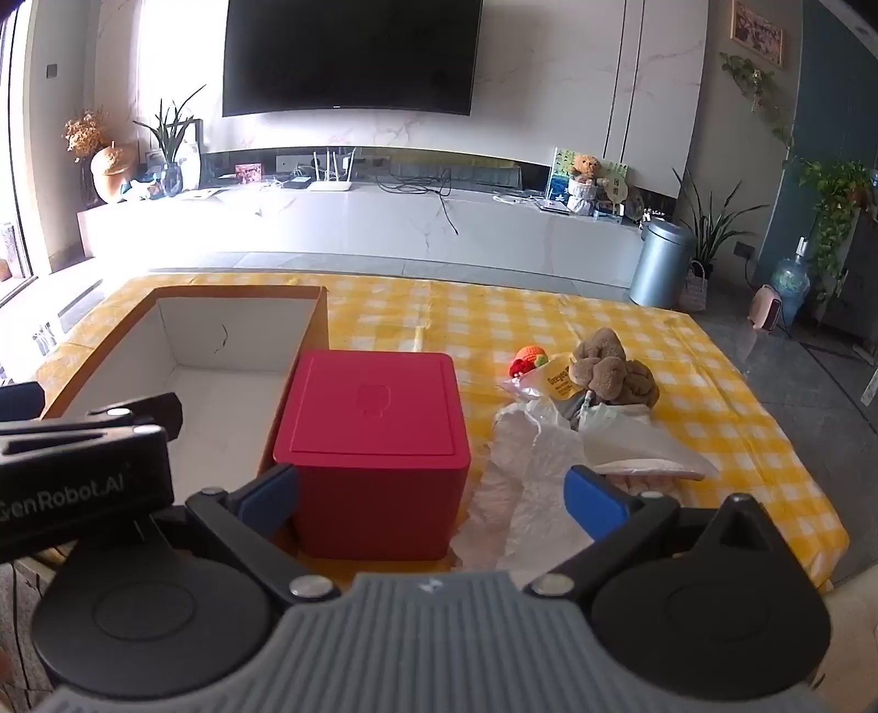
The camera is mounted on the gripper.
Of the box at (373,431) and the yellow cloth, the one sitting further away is the yellow cloth.
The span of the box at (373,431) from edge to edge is 5 in.
